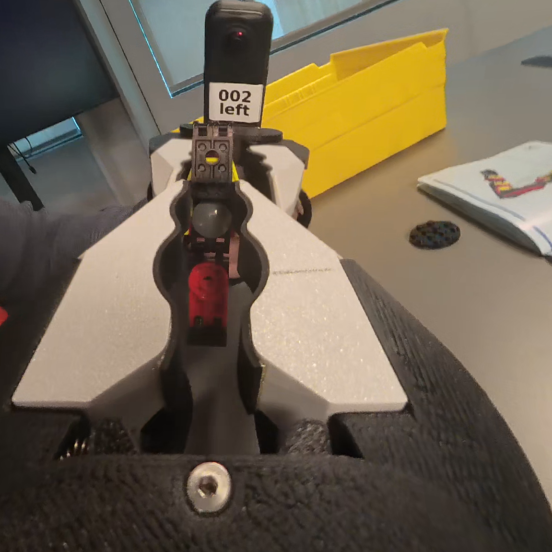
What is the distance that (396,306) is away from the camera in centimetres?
9.0

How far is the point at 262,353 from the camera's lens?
76 mm

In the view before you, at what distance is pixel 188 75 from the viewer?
8.488 ft

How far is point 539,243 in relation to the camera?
253 millimetres

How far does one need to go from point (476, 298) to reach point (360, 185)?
0.197 metres

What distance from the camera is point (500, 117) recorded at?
42.9 centimetres

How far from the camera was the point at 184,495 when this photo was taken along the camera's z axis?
0.053 m

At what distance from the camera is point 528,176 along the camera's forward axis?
307 mm

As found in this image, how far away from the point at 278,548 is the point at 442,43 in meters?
0.467

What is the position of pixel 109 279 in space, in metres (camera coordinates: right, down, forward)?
(-0.039, 0.001, 0.085)

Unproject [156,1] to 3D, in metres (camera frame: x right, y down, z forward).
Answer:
(-0.816, -1.887, 2.309)

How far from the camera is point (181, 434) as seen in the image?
22.2 cm

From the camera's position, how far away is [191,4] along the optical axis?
2342mm

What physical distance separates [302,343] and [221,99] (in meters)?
0.241

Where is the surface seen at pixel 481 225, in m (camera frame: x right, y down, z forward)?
(0.139, -0.039, 0.295)
